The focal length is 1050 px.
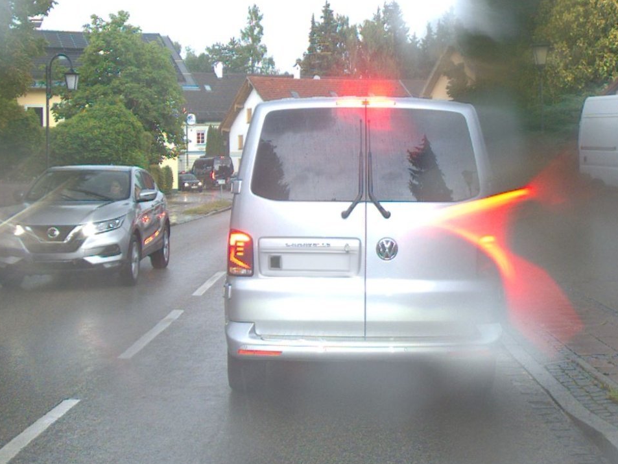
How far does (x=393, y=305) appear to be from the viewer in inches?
256

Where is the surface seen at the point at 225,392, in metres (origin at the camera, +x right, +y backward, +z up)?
(-0.51, -6.55, -0.94)

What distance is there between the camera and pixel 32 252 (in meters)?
13.8

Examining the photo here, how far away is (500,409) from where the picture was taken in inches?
254

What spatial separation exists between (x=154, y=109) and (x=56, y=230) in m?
39.3

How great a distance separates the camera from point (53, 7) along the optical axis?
26026 millimetres

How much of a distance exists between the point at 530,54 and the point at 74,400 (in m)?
23.9

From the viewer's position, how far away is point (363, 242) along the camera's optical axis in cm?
651

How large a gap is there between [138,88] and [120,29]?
11.2 ft

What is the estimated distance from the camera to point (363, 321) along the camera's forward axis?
656 cm

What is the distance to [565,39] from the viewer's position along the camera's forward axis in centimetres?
2787

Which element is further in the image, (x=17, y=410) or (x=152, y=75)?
(x=152, y=75)

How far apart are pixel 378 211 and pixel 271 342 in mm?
1016

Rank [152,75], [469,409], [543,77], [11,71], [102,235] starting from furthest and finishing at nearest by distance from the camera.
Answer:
[152,75] > [543,77] > [11,71] > [102,235] > [469,409]

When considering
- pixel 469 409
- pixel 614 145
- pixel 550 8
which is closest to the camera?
pixel 469 409

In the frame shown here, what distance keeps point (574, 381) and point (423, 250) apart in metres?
1.77

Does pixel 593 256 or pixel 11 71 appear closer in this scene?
pixel 593 256

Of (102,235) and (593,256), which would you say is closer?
(102,235)

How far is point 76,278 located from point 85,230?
2.04 feet

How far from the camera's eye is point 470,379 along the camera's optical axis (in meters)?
6.46

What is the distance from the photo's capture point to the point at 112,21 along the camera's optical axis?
5322cm

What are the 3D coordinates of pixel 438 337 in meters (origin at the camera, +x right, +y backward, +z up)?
(0.81, -6.57, -0.62)

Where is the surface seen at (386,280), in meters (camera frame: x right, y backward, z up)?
(0.49, -6.53, -0.29)
